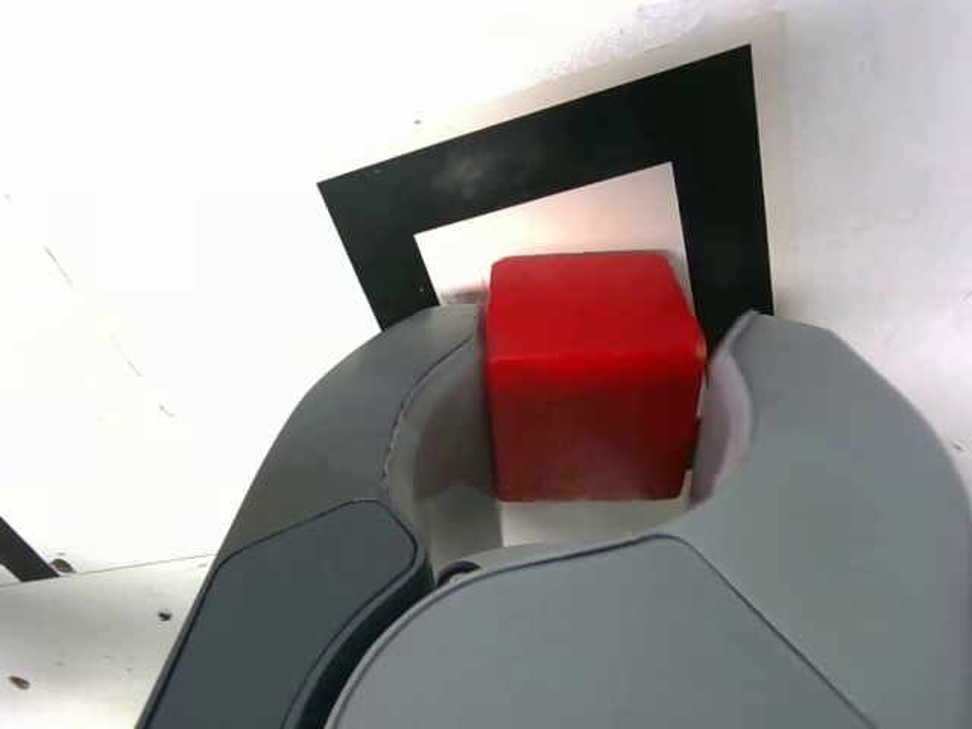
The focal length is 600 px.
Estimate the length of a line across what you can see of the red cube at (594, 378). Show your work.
Actual size ~ 5.6 cm
Endpoints: (594, 252), (594, 500)
Apparent size = 500 - 252 = 248 px
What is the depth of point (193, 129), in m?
0.136
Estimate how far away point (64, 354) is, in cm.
17.4
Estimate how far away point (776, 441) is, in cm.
7.5
